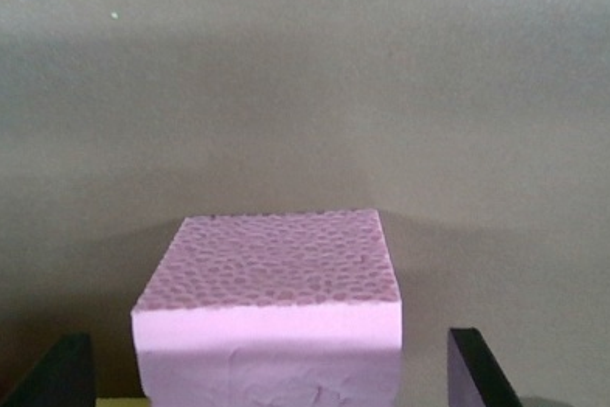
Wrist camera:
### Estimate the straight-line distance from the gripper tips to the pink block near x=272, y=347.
~43 mm

